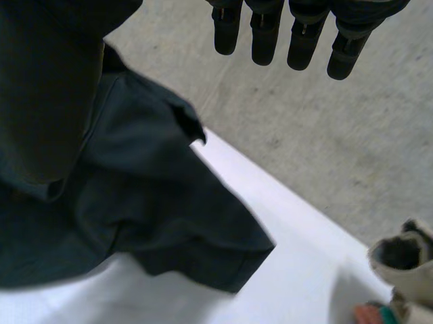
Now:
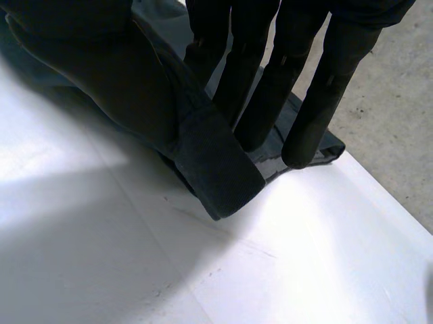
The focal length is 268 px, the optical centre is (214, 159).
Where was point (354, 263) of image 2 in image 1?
[264, 294]
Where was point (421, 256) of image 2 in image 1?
[334, 261]
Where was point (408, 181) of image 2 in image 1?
[324, 193]
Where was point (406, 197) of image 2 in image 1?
[326, 207]
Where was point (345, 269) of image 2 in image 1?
[254, 303]
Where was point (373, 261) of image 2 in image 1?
[284, 285]
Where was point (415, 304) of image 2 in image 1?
[319, 311]
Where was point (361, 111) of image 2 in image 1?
[276, 141]
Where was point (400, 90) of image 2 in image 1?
[301, 121]
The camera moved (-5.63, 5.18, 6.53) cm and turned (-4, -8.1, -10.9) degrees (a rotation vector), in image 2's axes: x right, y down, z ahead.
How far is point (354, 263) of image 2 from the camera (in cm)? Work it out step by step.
In image 1: (264, 294)
Lens distortion: small
Corrected for the turn = (264, 294) rotated by (4, 8.1, 10.9) degrees = (277, 285)
Shift in x = 277 − 354 = -77 px
Pixels from centre = 277 − 214 = 63 px
Depth = (focal length × move right − pixels from centre × move ahead) / shift = (268 × (-5.63) − 63 × 6.53) / (-77) = (-1508.84 − 411.39) / (-77) = -1920.23 / (-77) = 24.9 cm
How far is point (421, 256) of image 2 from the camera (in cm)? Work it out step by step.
In image 1: (334, 261)
Lens distortion: small
Corrected for the turn = (334, 261) rotated by (4, 8.1, 10.9) degrees = (357, 272)
Shift in x = 357 − 421 = -64 px
Pixels from centre = 357 − 214 = 143 px
Depth = (focal length × move right − pixels from centre × move ahead) / shift = (268 × (-5.63) − 143 × 6.53) / (-64) = (-1508.84 − 933.79) / (-64) = -2442.63 / (-64) = 38.2 cm
